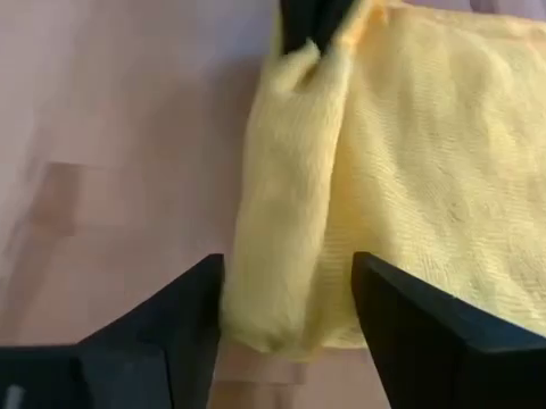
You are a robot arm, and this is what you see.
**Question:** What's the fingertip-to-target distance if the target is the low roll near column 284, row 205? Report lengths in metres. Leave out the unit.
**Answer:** 0.019

